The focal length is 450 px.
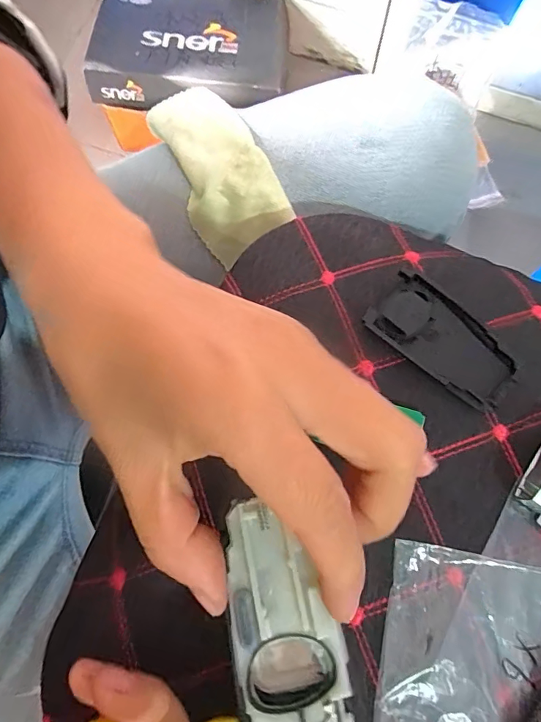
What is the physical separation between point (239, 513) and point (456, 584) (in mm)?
95

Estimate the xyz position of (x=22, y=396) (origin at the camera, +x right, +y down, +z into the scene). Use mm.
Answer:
(-166, 24, 306)

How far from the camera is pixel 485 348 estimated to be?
7.40 inches

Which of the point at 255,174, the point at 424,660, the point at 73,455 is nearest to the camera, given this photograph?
the point at 424,660

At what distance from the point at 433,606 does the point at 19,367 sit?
28.3cm

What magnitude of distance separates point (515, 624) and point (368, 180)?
0.214 metres

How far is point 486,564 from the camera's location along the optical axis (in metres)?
0.168

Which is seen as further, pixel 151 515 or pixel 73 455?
pixel 73 455

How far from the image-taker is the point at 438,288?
19.3 cm

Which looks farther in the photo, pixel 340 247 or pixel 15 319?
pixel 15 319

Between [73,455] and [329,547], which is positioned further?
[73,455]

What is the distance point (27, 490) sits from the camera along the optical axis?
31.5cm

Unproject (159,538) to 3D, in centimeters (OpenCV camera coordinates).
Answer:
(-3.1, 5.0, 12.6)

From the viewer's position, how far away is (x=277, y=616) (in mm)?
131

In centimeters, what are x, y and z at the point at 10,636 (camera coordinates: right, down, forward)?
(-14.8, 15.7, 25.6)

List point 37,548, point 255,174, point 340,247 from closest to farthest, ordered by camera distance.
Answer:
point 340,247 < point 255,174 < point 37,548

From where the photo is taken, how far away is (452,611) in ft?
0.543

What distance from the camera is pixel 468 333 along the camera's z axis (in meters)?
0.191

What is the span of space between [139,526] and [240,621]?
4.0 cm

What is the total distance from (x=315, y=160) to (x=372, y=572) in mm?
202

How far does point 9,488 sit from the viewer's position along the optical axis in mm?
297

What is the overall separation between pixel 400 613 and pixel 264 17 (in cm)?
83.4

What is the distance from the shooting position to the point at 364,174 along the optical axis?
242 mm
